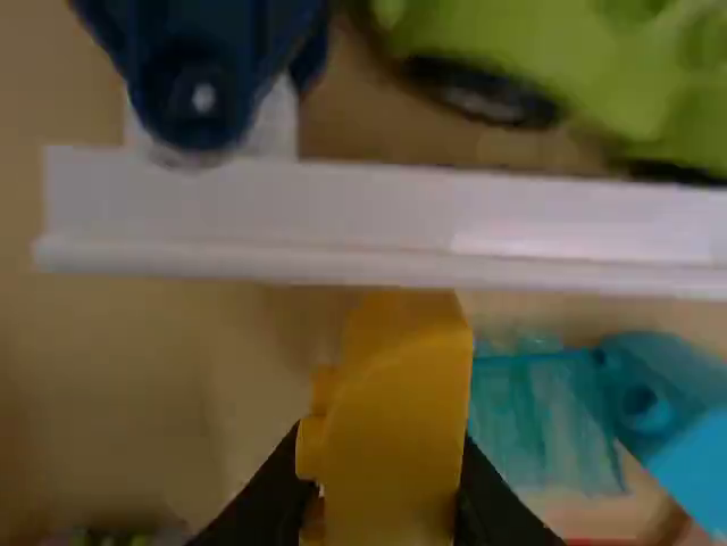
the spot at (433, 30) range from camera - 71 mm.
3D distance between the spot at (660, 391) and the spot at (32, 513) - 164 mm.
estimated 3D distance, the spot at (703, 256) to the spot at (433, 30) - 56 mm.
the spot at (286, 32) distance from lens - 61 mm.
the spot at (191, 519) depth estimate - 127 mm.
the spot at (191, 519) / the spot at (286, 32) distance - 129 mm.
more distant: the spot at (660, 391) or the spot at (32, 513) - The spot at (32, 513).
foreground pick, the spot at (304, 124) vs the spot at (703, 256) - The spot at (703, 256).
